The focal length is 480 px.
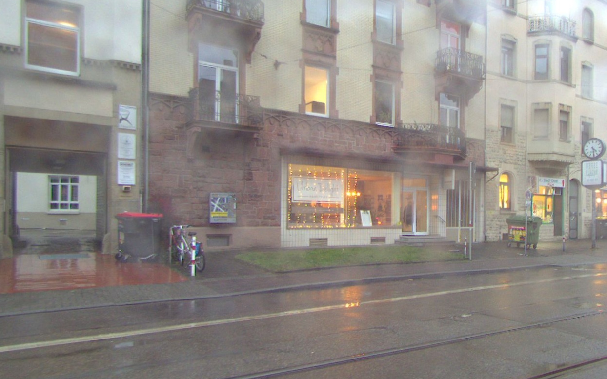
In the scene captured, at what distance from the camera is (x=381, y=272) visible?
11.9m

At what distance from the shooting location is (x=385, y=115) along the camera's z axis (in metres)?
21.6

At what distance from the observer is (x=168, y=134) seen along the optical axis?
658 inches

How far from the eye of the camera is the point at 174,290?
11.5m

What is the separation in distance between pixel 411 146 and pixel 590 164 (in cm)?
887

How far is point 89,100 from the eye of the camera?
15.4 metres

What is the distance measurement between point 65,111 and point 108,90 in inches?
53.6

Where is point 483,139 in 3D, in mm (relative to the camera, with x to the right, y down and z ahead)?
(9344, -2524, 24200)

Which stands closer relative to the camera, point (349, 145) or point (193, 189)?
point (193, 189)

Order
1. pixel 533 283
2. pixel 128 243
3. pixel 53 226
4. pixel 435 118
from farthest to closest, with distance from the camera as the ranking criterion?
pixel 53 226 > pixel 435 118 > pixel 128 243 > pixel 533 283

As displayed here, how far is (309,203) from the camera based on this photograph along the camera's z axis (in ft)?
75.5

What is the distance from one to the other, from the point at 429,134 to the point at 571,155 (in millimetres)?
10067

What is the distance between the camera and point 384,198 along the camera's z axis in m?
26.3

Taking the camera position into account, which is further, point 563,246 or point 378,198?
point 378,198

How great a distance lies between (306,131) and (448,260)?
7.75 m

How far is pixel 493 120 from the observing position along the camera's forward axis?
2459 centimetres

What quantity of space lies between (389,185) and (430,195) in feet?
8.51

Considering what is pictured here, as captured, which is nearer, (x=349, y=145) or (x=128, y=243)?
(x=128, y=243)

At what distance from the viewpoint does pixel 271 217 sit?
1833 centimetres

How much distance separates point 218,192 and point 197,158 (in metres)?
1.34

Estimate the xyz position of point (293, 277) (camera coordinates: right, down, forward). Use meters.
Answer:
(-0.21, 1.92, 10.86)

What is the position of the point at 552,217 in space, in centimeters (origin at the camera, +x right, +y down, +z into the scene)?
(1500, 162, 2758)

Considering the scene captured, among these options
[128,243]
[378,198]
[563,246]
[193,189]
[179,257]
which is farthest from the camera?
[378,198]
